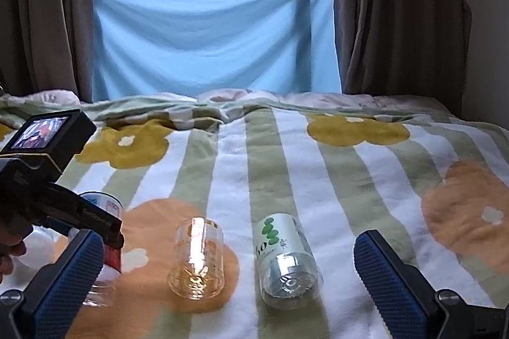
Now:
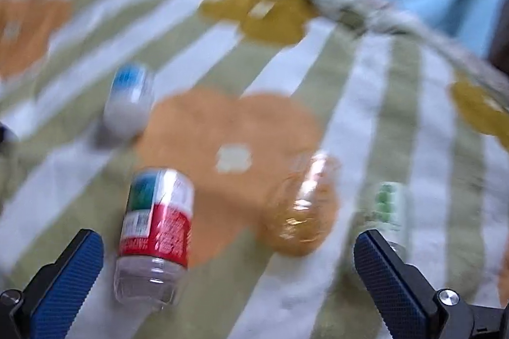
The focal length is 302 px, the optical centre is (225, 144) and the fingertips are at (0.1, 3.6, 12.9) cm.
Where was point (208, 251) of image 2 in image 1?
[135, 336]
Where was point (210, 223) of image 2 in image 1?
[129, 314]
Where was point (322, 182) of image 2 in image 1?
[206, 241]
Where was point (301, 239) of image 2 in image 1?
[211, 294]
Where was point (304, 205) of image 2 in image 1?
[198, 264]
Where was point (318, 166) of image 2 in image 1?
[197, 227]
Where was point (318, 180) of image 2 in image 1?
[203, 239]
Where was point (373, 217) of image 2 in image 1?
[264, 247]
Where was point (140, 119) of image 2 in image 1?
[46, 249]
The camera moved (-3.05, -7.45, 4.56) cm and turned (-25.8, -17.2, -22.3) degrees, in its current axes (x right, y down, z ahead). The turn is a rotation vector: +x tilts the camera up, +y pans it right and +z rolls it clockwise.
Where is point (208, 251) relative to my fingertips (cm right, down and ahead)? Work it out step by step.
Match in image 1: (135, 336)
Lens distortion: too large to triangulate
Estimated depth ≈ 28.4 cm
Right of the camera ≈ -1.6 cm
Down from the camera ≈ 10.5 cm
From the fingertips = (right, down, depth) − fingertips = (-1.6, 10.5, 28.4) − (0.1, 3.6, 12.9) = (-1.7, 6.9, 15.5) cm
Between the fingers? no
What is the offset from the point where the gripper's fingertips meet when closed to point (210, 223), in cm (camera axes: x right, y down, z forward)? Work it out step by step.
Match in image 1: (129, 314)
Lens distortion: too large to triangulate
Estimated depth ≈ 30.5 cm
Right of the camera ≈ -1.5 cm
Down from the camera ≈ 8.2 cm
From the fingertips = (right, down, depth) − fingertips = (-1.5, 8.2, 30.5) − (0.1, 3.6, 12.9) = (-1.6, 4.6, 17.6) cm
Between the fingers? no
